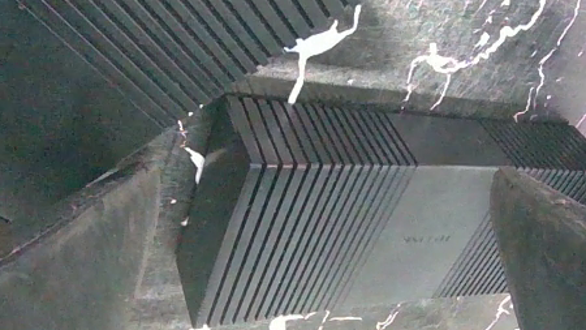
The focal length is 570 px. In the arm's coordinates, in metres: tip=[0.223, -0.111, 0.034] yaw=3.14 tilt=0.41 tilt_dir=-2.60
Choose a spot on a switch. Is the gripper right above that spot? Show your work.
Switch: at (401, 209)
Spot straight below the gripper: (322, 176)
Gap right in the image ≈ 0.023 m
Gap up in the image ≈ -0.019 m
Image right, in the arm's axes = (cos(yaw), sin(yaw)) = (cos(3.14), sin(3.14)) = (-1.000, 0.002)
Image up, in the arm's axes = (-sin(yaw), cos(yaw)) = (-0.002, -1.000)
Move = gap right × image right + gap up × image up = 0.023 × (-1.000, 0.002) + (-0.019) × (-0.002, -1.000) = (-0.023, 0.019) m
Goal = tip + move = (0.223, -0.111) + (-0.023, 0.019) = (0.200, -0.092) m
Length of the move = √((-0.023)² + 0.019²) = 0.030 m
Lined up (within 0.02 m)? 0.030 ≥ 0.02, so no
